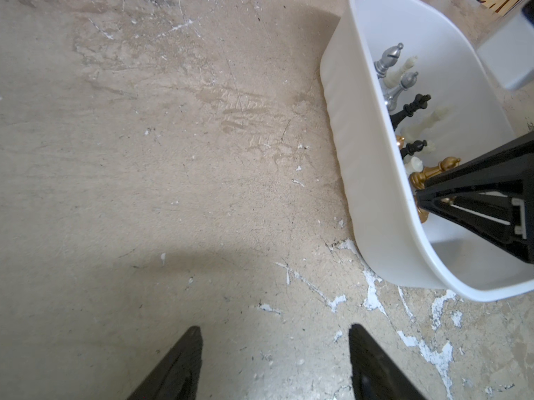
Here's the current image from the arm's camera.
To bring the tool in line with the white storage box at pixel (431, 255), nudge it right.
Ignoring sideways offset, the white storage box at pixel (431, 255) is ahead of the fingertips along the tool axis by 4cm.
